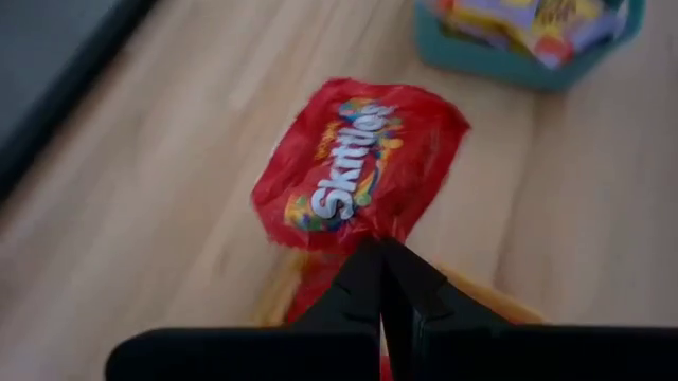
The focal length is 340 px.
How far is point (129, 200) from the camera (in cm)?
28.1
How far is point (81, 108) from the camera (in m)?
0.321
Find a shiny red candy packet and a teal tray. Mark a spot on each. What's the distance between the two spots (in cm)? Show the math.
Shiny red candy packet: pixel (346, 186), depth ≈ 11.5 cm
Teal tray: pixel (446, 52), depth ≈ 27.2 cm
Offset in the image plane ≈ 13.8 cm
Depth offset = 27.2 - 11.5 = 15.7 cm
Total distance = √(offset in the image plane² + depth offset²) = √(13.8² + 15.7²) = 20.9 cm
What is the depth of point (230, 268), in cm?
25.2
